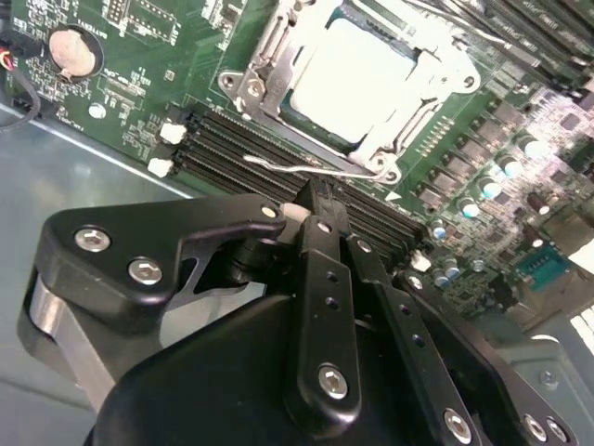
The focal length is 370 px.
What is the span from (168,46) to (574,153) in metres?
0.20

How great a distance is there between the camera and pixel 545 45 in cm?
15.1

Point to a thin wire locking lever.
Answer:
[306, 172]

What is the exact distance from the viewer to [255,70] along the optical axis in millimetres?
163

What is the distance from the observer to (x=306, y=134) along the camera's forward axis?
0.18 m

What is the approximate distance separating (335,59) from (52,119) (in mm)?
145

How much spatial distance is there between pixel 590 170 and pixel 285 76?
5.93 inches

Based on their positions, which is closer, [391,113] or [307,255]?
[307,255]

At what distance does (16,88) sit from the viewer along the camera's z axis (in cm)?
17.8

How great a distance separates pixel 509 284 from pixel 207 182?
185mm

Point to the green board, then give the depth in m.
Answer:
(140, 74), 0.172 m

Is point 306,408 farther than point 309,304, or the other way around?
point 309,304

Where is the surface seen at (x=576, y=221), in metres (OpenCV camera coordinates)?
(0.144, 0.000, 0.187)

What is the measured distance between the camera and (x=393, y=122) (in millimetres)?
170

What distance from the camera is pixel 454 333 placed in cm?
10.1

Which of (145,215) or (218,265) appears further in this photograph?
(218,265)

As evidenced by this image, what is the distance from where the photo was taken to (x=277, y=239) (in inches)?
4.33

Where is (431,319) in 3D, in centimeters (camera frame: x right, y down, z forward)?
(3.9, 2.8, 10.5)

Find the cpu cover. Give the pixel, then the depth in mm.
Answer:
(423, 69), 156 mm

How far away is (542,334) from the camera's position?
20.2 cm
